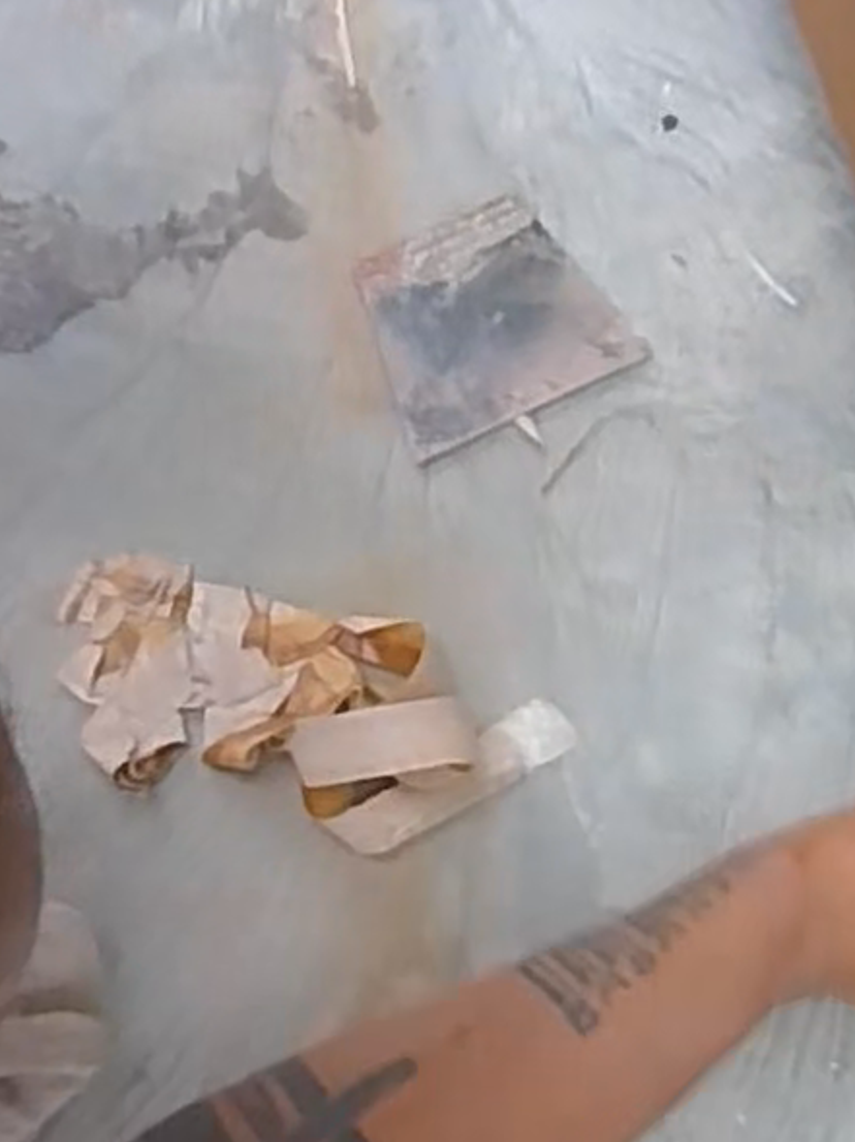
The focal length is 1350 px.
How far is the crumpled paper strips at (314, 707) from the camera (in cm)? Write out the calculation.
Edges: (58, 611), (567, 756)
Physical size ≈ 20.4 cm
Size in the image = √((567 − 58)² + (756 − 611)²) = 529 px
Distance = focal length × physical size / size in the image = 1350 × 20.4 / 529 = 52.1 cm
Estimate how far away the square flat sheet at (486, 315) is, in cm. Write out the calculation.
Edges: (413, 457), (644, 342)
Physical size ≈ 11.4 cm
Size in the image = √((644 − 413)² + (457 − 342)²) = 258 px
Distance = focal length × physical size / size in the image = 1350 × 11.4 / 258 = 59.7 cm
